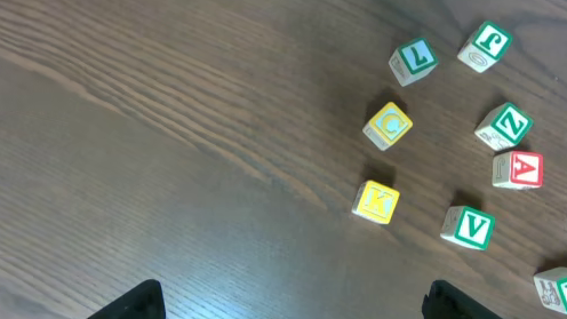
Depth estimate for the spot at pixel x=172, y=137, please. Answer in cm.
Depth: 36.2 cm.

How far from the camera would you say the spot at pixel x=312, y=50 is in cm?
The depth is 37.5 cm.

how far between the spot at pixel x=95, y=284 and the spot at pixel x=424, y=220
Answer in cm.
Around 31.2 cm, point to point.

From this vantage point, how far off is the spot at pixel x=255, y=186 in cm?
Close to 35.3 cm.

Looking at this photo, what's the depth of the spot at pixel x=424, y=220 in cm?
It's about 34.6 cm away.

Give me the range from the camera to the spot at pixel x=126, y=226. Answer in cm.
Estimated at 34.9 cm.

How much distance separates the camera from the spot at pixel x=199, y=40 in cm?
Roughly 37.8 cm from the viewpoint.

What's the camera's distance to the spot at pixel x=95, y=284 in cm?
The spot at pixel x=95, y=284 sits about 34.0 cm away.

